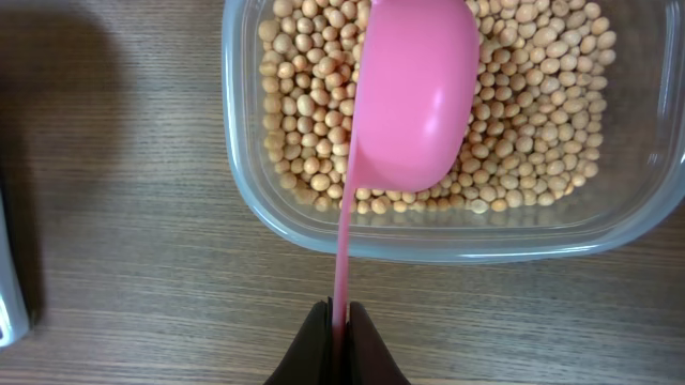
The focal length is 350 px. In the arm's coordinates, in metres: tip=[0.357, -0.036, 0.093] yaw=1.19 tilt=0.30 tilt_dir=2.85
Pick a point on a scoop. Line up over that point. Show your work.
Scoop: at (420, 68)
Spot straight below the gripper: (344, 228)
Error right in the picture ≈ 0.023 m
Error up in the picture ≈ 0.071 m
Picture right, in the arm's axes = (cos(yaw), sin(yaw)) = (cos(1.19), sin(1.19)) = (0.372, 0.928)
Picture up, in the arm's axes = (-sin(yaw), cos(yaw)) = (-0.928, 0.372)
Move = error right * picture right + error up * picture up = 0.023 * (0.372, 0.928) + 0.071 * (-0.928, 0.372) = (-0.057, 0.048) m
Target = tip + move = (0.357, -0.036) + (-0.057, 0.048) = (0.300, 0.012) m
Distance to move = sqrt((-0.057)^2 + 0.048^2) = 0.075 m
Lined up before the move (within 0.02 m)? 0.075 >= 0.02, so no
